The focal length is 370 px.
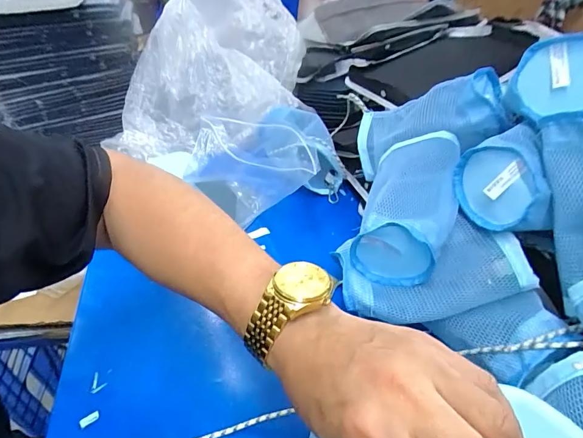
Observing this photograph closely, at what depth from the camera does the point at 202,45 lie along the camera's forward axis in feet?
2.57

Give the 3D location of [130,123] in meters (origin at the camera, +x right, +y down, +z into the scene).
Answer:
(-0.353, -0.210, 0.801)

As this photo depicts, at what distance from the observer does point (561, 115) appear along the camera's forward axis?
1.210 ft

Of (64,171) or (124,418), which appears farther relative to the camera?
(124,418)

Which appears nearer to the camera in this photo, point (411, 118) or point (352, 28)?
point (411, 118)

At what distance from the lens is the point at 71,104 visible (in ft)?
2.81

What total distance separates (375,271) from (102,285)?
37.6cm

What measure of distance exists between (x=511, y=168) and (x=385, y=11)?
95.1 centimetres

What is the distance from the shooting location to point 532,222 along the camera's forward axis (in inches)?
15.50

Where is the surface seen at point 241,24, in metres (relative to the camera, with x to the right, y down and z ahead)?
(-0.116, -0.453, 0.862)

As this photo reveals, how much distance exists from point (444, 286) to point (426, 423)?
0.30 m

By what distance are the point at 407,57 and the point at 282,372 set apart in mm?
734

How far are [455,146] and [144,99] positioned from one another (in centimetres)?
64.2

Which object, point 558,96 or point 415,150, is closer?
point 558,96

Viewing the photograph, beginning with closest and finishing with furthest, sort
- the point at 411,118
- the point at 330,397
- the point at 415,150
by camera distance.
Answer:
the point at 330,397, the point at 415,150, the point at 411,118

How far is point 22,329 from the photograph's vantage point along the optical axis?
0.57 metres

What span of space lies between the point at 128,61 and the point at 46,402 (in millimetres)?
810

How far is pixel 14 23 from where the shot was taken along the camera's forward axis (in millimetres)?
689

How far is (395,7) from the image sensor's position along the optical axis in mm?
1145

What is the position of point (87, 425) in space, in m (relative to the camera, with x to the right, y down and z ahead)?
(-0.210, 0.211, 0.372)

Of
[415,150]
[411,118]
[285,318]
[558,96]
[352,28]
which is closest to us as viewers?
[285,318]

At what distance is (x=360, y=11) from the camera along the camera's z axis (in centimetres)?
115.6

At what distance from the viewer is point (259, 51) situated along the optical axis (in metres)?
0.89
